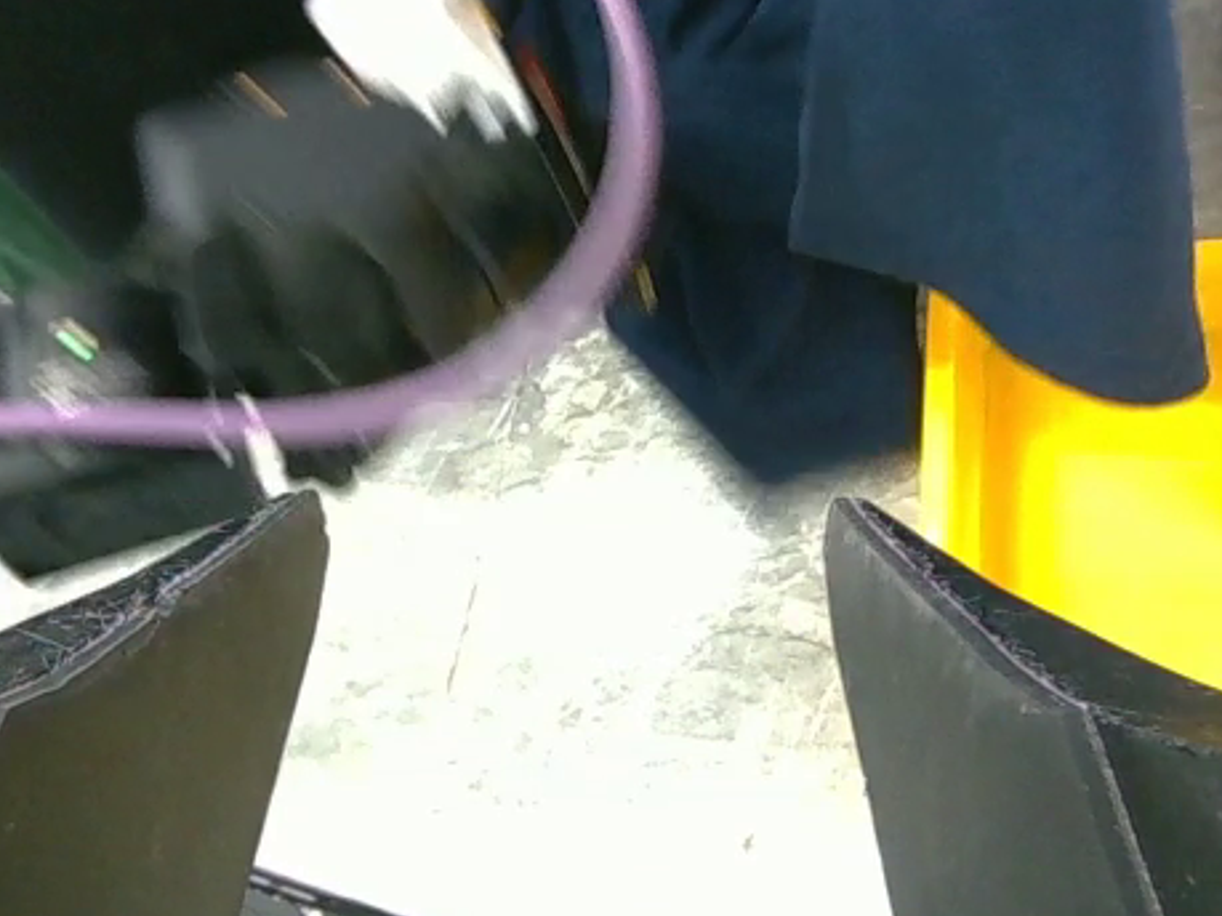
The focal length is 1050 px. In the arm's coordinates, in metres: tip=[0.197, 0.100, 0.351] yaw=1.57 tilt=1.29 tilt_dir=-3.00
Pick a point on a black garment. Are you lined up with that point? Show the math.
Black garment: pixel (949, 3)
Where the gripper would land if lowered vertically: (958, 714)
Error right in the image ~ 0.053 m
Error up in the image ~ 0.155 m
Image right, in the arm's axes = (cos(yaw), sin(yaw)) = (cos(1.57), sin(1.57)) = (0.001, 1.000)
Image up, in the arm's axes = (-sin(yaw), cos(yaw)) = (-1.000, 0.001)
Move = error right * image right + error up * image up = 0.053 * (0.001, 1.000) + 0.155 * (-1.000, 0.001) = (-0.155, 0.053) m
Target = tip + move = (0.197, 0.100) + (-0.155, 0.053) = (0.042, 0.153) m
Distance to move = sqrt((-0.155)**2 + 0.053**2) = 0.164 m
Lined up (within 0.02 m)? 0.164 >= 0.02, so no
